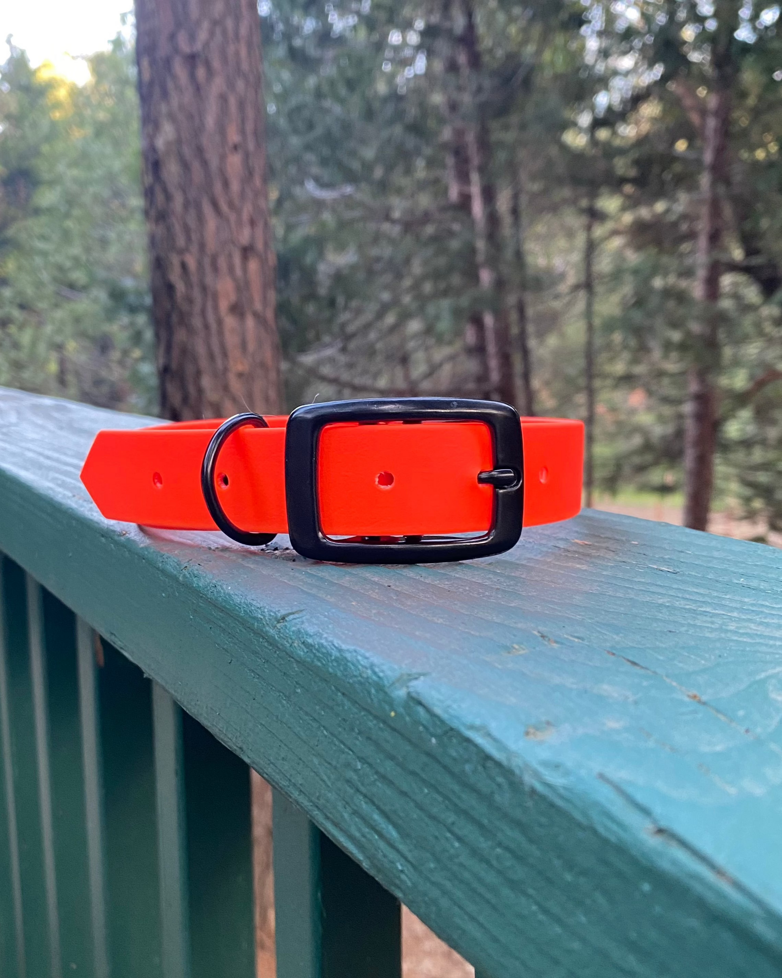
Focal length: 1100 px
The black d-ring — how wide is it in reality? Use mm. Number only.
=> 29
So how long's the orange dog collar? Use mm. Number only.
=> 120
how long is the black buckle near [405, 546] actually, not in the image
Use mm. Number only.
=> 56
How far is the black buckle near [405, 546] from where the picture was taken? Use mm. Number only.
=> 263
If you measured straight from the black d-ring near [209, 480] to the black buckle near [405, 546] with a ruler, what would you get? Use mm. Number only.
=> 50
